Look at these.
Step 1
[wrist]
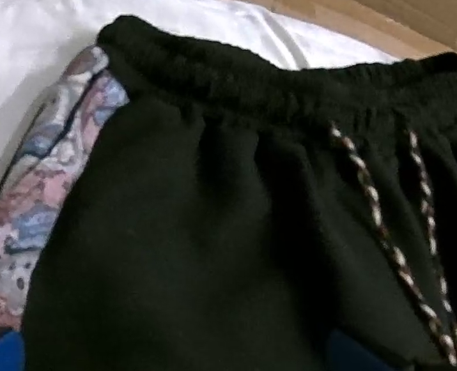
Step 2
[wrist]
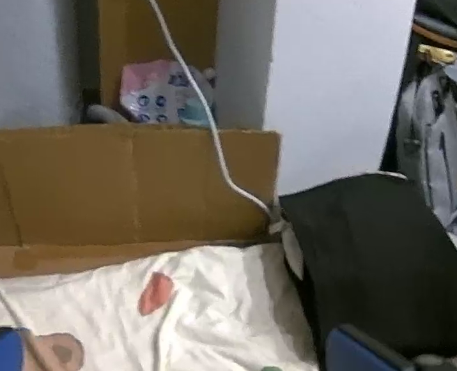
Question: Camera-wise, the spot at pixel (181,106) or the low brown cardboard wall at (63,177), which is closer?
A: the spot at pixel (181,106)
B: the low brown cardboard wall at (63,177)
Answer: B

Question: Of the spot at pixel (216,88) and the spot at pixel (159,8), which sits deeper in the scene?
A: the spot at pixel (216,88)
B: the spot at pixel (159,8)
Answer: A

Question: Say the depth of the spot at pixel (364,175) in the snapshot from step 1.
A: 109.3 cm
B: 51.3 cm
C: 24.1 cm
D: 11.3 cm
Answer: C

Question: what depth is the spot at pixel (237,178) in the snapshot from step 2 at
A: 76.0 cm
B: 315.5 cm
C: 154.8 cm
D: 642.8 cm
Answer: A

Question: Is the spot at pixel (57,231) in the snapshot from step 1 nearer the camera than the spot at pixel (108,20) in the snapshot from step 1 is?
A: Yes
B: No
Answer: A

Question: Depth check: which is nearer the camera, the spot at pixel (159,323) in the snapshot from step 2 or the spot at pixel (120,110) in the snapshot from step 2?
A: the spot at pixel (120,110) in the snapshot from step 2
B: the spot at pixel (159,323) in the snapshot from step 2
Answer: B

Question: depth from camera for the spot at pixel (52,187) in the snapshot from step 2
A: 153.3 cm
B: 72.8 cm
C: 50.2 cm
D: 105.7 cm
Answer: B

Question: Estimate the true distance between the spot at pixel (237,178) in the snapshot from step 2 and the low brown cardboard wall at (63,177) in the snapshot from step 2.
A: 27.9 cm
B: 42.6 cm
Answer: A

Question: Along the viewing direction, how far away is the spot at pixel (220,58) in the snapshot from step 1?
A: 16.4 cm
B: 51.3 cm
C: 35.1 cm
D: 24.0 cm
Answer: D

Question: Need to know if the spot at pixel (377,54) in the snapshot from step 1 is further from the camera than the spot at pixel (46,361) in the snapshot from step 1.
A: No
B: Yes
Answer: B

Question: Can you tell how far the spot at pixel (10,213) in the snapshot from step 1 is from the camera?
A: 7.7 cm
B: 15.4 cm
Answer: B

